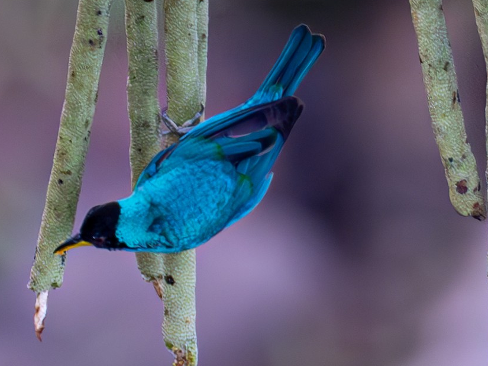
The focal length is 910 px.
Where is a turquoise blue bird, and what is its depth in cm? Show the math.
Position in the image: (209, 168)
Edge pixels: (57, 253), (323, 48)
Size in the image = √((323 - 57)² + (253 - 48)²) = 336 px
True size ≈ 13.0 cm
Distance from the camera = focal length · true size / size in the image = 910 · 13.0 / 336 = 35.2 cm
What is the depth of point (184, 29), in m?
0.35
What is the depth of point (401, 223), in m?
0.47
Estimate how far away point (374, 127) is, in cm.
46.5
